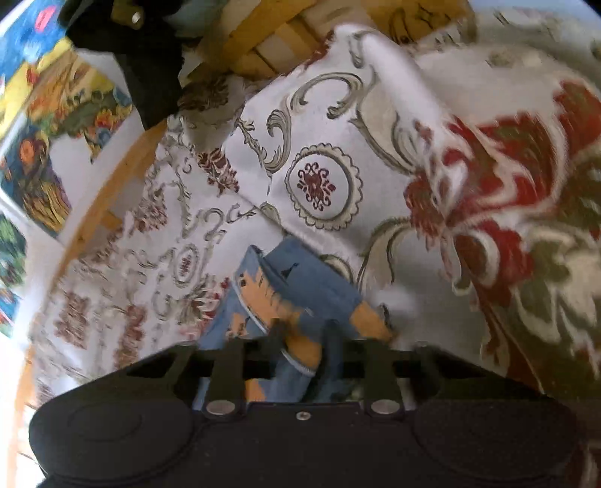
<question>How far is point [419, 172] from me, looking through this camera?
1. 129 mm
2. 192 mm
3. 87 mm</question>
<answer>1</answer>
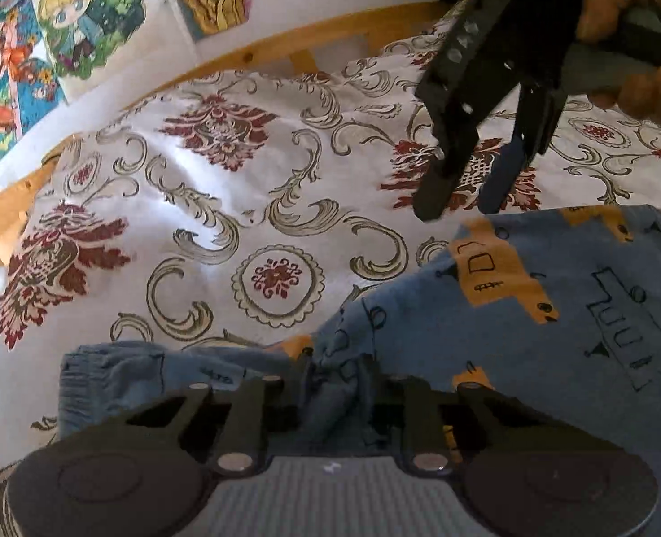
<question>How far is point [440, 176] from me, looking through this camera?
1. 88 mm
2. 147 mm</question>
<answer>2</answer>
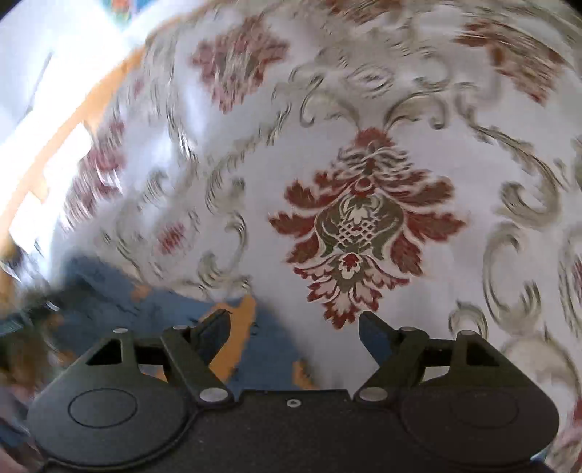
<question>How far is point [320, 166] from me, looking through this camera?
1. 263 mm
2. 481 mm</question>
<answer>1</answer>
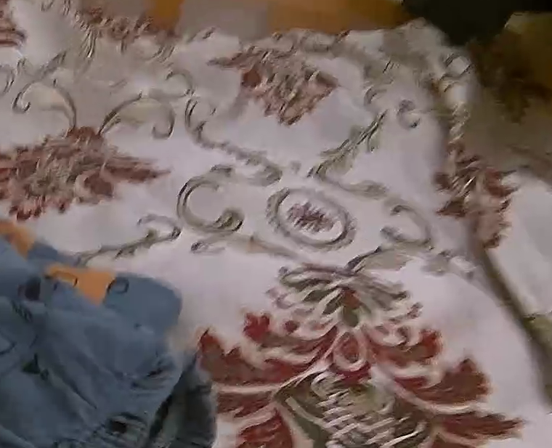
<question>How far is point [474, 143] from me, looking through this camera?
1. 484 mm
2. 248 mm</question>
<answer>1</answer>
